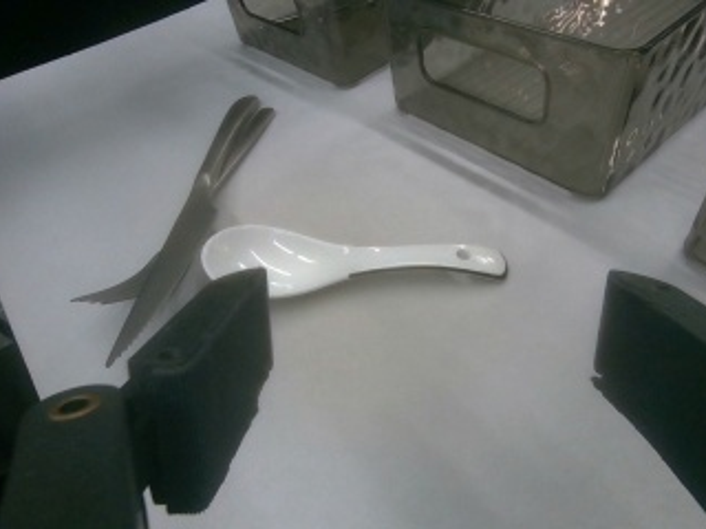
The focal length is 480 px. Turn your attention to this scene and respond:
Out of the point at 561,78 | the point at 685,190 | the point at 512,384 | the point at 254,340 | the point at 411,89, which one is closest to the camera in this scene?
the point at 254,340

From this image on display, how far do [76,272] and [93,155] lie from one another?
114 millimetres

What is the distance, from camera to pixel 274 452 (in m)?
0.179

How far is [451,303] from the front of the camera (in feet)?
0.682

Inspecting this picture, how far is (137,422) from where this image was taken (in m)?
0.067

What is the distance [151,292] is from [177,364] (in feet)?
0.612

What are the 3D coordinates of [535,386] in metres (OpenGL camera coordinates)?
(0.069, -0.046, -0.176)

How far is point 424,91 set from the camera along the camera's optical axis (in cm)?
28.1

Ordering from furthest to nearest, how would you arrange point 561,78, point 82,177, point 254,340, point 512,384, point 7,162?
1. point 7,162
2. point 82,177
3. point 561,78
4. point 512,384
5. point 254,340

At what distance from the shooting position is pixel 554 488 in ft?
0.501

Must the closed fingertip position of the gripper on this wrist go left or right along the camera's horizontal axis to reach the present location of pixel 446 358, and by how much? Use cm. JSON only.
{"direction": "right", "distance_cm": 2.1}

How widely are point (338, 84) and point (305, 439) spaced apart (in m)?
0.254

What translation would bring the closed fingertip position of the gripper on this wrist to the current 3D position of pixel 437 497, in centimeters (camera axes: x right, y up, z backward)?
(1.1, -7.0, -4.7)

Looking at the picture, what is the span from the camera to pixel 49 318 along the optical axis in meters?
0.248

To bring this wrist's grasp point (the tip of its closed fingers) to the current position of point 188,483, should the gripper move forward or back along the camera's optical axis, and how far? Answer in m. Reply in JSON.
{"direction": "back", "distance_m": 0.040}

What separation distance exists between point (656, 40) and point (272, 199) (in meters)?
0.197

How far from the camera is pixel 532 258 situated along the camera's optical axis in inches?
8.46

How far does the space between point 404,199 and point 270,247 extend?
7.7 cm

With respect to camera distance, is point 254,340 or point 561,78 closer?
point 254,340

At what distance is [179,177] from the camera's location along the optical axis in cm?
30.8

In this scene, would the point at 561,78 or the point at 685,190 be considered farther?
the point at 685,190

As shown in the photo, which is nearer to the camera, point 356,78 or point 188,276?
point 188,276

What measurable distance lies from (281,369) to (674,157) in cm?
22.7

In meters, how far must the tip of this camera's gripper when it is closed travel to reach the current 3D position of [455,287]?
0.106

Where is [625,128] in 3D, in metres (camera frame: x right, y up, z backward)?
(0.120, 0.060, -0.201)

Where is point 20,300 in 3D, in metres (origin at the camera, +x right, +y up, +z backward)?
(-0.172, -0.019, -0.261)

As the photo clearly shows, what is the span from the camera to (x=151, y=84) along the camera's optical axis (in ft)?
1.309
